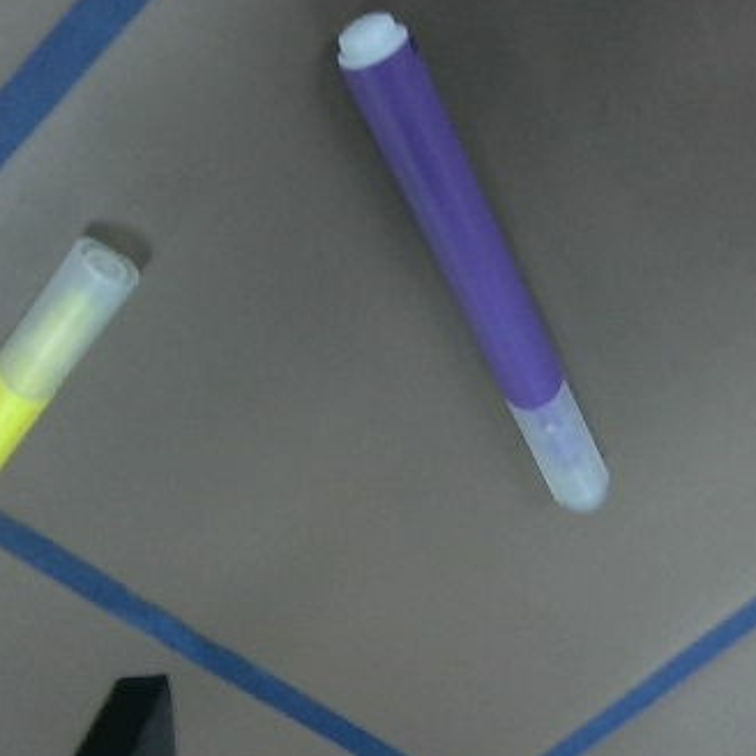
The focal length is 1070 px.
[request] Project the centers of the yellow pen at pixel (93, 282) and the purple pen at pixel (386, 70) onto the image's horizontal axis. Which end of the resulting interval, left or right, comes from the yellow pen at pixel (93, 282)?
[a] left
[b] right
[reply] [a] left
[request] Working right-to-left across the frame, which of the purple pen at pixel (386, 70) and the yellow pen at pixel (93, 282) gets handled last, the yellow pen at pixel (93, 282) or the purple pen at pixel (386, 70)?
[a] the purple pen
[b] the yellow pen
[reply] [b] the yellow pen
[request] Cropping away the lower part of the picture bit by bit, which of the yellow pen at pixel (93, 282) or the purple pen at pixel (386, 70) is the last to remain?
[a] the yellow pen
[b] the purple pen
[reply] [b] the purple pen
